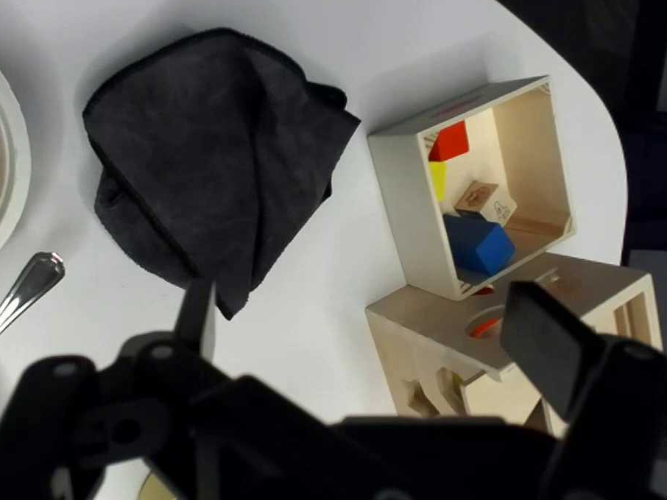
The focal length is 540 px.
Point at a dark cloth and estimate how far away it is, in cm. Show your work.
Pixel: (220, 134)
Opposite edges: (136, 261), (273, 48)
Span in pixels = √((273 - 136)² + (261 - 48)²) = 253 px
Physical span ≈ 15.6 cm
Depth = focal length · physical span / span in pixels = 540 · 15.6 / 253 = 33.3 cm
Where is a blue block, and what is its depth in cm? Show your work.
Pixel: (478, 241)
Opposite edges: (469, 270), (482, 219)
Span in pixels = √((482 - 469)² + (270 - 219)²) = 53 px
Physical span ≈ 4.0 cm
Depth = focal length · physical span / span in pixels = 540 · 4.0 / 53 = 40.8 cm
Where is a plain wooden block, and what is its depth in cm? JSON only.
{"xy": [485, 204], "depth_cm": 43.9}
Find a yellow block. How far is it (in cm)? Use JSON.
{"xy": [436, 167], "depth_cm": 41.3}
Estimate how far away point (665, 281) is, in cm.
145.8
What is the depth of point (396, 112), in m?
0.43
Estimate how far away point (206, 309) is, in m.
0.14
